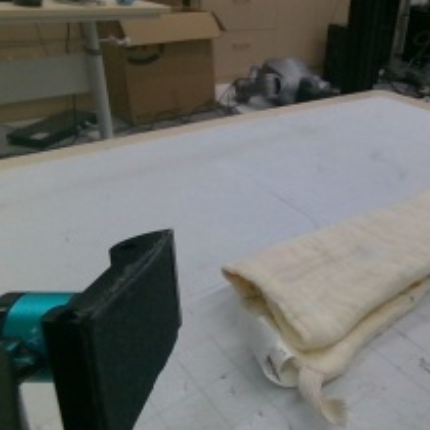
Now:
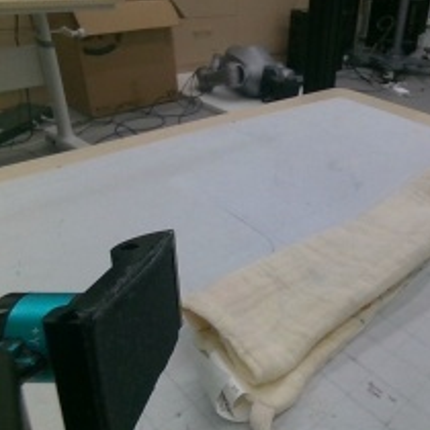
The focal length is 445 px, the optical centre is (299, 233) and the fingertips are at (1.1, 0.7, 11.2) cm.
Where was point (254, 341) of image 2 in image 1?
[302, 308]
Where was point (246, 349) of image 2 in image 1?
[295, 313]
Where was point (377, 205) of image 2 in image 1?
[425, 191]
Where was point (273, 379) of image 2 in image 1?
[321, 347]
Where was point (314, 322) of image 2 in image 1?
[363, 294]
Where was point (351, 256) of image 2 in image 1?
[399, 235]
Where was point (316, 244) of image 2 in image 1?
[363, 223]
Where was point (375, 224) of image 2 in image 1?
[423, 207]
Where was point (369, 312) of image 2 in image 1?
[418, 291]
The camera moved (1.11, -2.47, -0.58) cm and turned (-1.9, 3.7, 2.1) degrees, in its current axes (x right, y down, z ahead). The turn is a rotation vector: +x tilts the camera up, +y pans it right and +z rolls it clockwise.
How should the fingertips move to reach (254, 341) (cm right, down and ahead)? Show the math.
Match in image 1: (302, 308)
Lens distortion: small
Without the rotation = (302, 308) rotated by (1.9, -3.7, -2.1) degrees = (276, 293)
Disparity in y = 293 − 341 = -48 px
Pixels from centre = 293 − 233 = 60 px
Depth = (focal length × move down − pixels from centre × move ahead) / disparity = (445 × (-2.47) − 60 × (-0.58)) / (-48) = (-1099.15 − (-34.8)) / (-48) = -1064.35 / (-48) = 22.2 cm
Right of the camera = (x − centre x) × depth / focal length = (254 − 299) × 22.2 / 445 = -2.2 cm
Down from the camera = (y − centre y) × depth / focal length = (341 − 233) × 22.2 / 445 = 5.4 cm
Offset = (right, down, depth) − fingertips = (-2.2, 5.4, 22.2) − (1.1, 0.7, 11.2) = (-3.3, 4.7, 11.0) cm
Would closing now pinch that exact spot? no
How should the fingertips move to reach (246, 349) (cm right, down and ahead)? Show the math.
Match in image 1: (295, 313)
Lens distortion: small
Without the rotation = (295, 313) rotated by (1.9, -3.7, -2.1) degrees = (269, 299)
Disparity in y = 299 − 349 = -50 px
Pixels from centre = 299 − 233 = 66 px
Depth = (focal length × move down − pixels from centre × move ahead) / disparity = (445 × (-2.47) − 66 × (-0.58)) / (-50) = (-1099.15 − (-38.28)) / (-50) = -1060.87 / (-50) = 21.2 cm
Right of the camera = (x − centre x) × depth / focal length = (246 − 299) × 21.2 / 445 = -2.5 cm
Down from the camera = (y − centre y) × depth / focal length = (349 − 233) × 21.2 / 445 = 5.5 cm
Offset = (right, down, depth) − fingertips = (-2.5, 5.5, 21.2) − (1.1, 0.7, 11.2) = (-3.6, 4.8, 10.0) cm
Would closing now pinch that exact spot? no
